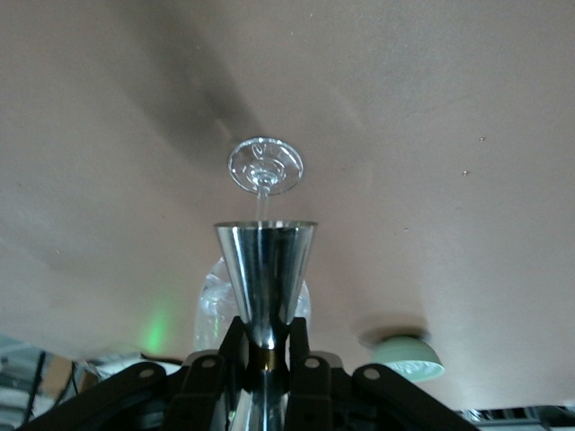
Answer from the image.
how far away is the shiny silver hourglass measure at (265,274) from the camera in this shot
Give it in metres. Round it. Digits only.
0.12
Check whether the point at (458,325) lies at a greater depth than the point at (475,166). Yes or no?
yes
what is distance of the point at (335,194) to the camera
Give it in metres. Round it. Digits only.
0.35
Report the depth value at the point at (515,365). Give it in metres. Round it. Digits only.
0.76
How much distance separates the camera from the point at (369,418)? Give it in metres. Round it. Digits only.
0.11
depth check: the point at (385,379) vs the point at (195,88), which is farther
point at (195,88)
